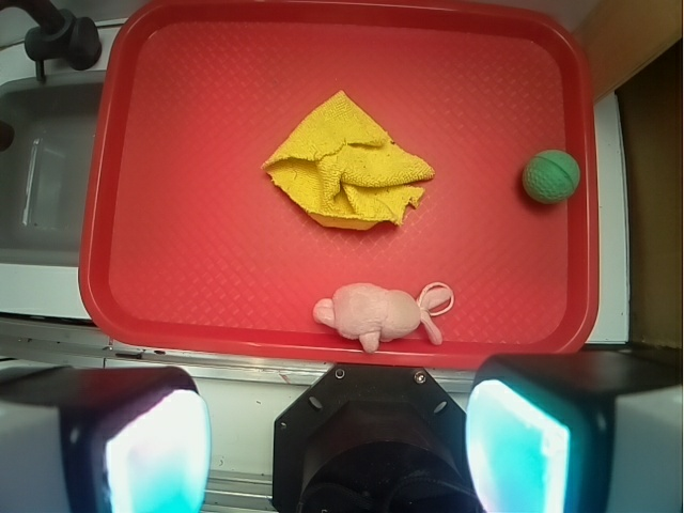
[request] How wide does the pale green knitted ball measure?
[reply] My estimate is 0.042 m.
[request] Straight-line distance, the pink plush toy at (379, 314) to the pale green knitted ball at (553, 177)?
[reply] That's roughly 0.169 m.
[request] Ignore everything else; how wide is the yellow cloth?
[reply] Maybe 0.116 m.
[request] Give the depth of the yellow cloth relative to the camera.
[reply] Roughly 0.284 m.
